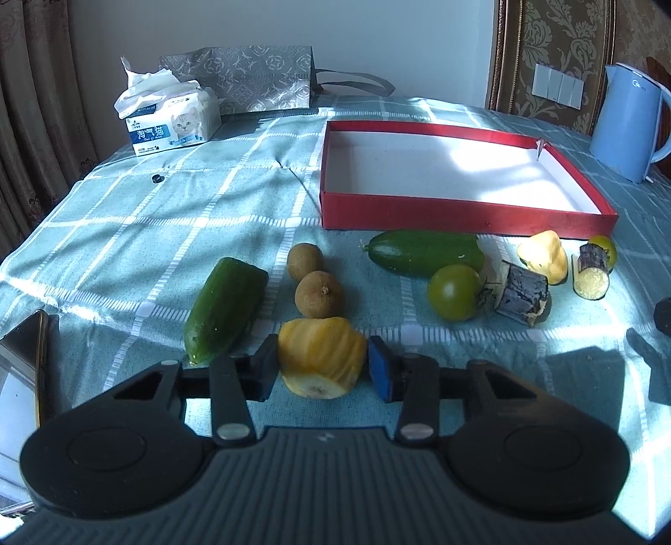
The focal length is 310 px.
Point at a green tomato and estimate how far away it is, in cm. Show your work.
Location: (455, 292)
Opposite edges: (447, 321), (459, 264)
Span in pixels = √((459 - 447)² + (321 - 264)²) = 58 px
Actual span ≈ 3.4 cm
Depth = focal length · actual span / span in pixels = 310 · 3.4 / 58 = 18.2 cm
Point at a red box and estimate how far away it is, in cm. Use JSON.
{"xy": [420, 207], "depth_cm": 22.6}
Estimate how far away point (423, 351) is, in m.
0.167
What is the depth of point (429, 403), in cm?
7.1
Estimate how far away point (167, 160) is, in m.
0.374
